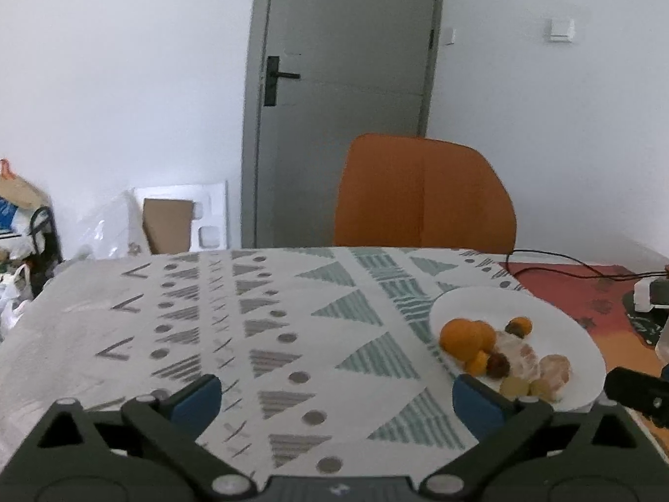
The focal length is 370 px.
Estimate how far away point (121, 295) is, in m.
0.40
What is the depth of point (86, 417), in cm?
7.1
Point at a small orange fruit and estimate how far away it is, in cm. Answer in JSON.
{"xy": [460, 339], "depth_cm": 31.2}
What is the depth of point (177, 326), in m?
0.36
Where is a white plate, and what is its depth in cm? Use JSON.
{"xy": [556, 332], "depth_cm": 37.9}
